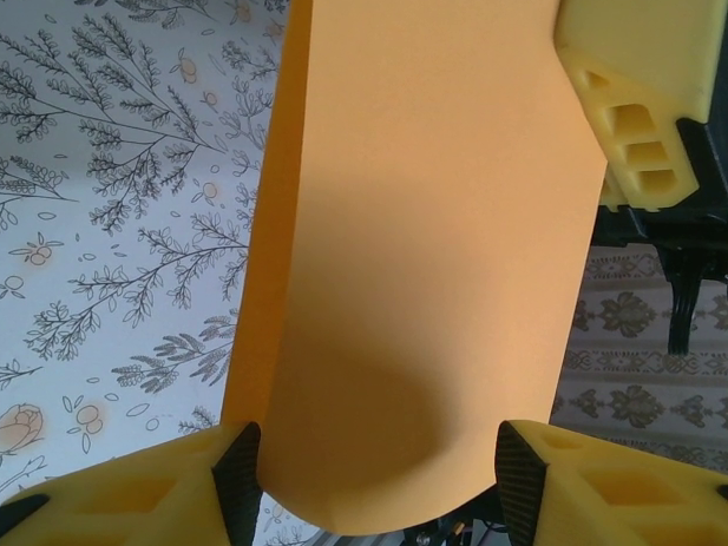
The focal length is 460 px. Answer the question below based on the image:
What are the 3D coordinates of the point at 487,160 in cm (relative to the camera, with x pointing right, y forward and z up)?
(2.7, 10.0, 2.4)

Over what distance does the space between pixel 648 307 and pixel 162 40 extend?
64.5cm

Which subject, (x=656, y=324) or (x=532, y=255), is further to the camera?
(x=656, y=324)

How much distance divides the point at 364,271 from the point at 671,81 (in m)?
0.082

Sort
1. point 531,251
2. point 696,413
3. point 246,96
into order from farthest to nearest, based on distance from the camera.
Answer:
point 696,413
point 246,96
point 531,251

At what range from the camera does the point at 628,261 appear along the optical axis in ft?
2.043

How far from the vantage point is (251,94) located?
298mm

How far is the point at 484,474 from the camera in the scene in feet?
0.374

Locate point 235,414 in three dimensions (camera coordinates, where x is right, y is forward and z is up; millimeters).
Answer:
(-26, 93, -29)

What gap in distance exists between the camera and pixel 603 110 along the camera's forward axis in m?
0.113

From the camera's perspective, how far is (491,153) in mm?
100

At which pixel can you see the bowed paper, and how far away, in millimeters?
[421, 283], 95 millimeters

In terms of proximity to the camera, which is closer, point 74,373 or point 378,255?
point 378,255

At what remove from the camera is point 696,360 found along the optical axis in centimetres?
59.2

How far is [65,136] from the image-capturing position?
8.02 inches

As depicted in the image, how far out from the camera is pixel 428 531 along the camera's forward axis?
0.434 m

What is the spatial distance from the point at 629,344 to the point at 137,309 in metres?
0.646

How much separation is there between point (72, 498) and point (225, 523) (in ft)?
0.074
